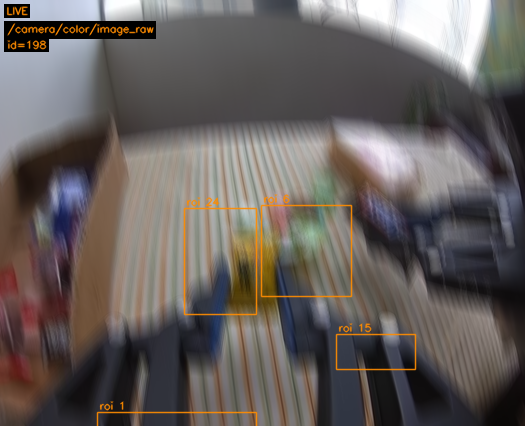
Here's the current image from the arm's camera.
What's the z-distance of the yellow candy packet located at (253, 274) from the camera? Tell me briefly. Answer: Depth: 11.8 centimetres.
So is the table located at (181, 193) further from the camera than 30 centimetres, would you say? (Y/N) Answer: N.
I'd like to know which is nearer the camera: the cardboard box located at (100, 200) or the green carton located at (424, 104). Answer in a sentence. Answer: It's the cardboard box.
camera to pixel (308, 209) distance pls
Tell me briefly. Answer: 19.9 centimetres from the camera.
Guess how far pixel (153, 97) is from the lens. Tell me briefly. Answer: Around 57.3 centimetres.
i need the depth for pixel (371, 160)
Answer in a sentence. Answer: It's about 22.0 centimetres away.
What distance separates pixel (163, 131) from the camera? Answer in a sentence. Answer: It's 66.6 centimetres away.
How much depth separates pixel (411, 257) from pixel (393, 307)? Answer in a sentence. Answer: Pixel (393, 307) is 3.0 centimetres farther back.
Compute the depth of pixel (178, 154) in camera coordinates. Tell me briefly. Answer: 25.3 centimetres or so.
